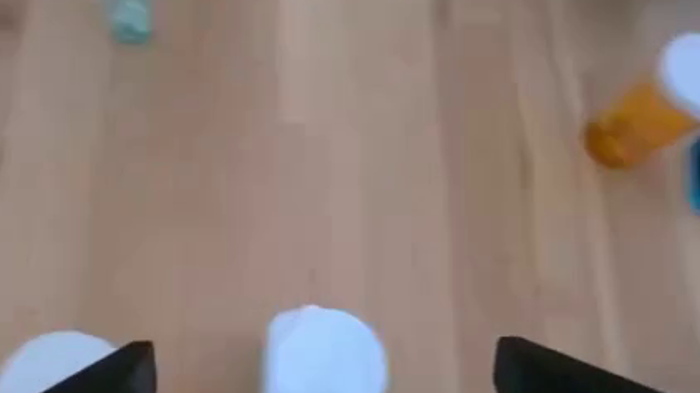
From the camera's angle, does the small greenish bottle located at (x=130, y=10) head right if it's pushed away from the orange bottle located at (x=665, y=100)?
No.
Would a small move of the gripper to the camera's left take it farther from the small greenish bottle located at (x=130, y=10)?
No.
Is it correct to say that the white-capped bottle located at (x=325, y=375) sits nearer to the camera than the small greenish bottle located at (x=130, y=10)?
Yes.
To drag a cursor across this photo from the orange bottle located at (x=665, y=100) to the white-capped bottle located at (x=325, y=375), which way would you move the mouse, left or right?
Left.
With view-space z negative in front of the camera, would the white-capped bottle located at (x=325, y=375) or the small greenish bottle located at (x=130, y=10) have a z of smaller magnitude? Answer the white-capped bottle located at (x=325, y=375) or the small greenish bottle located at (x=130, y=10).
The white-capped bottle.
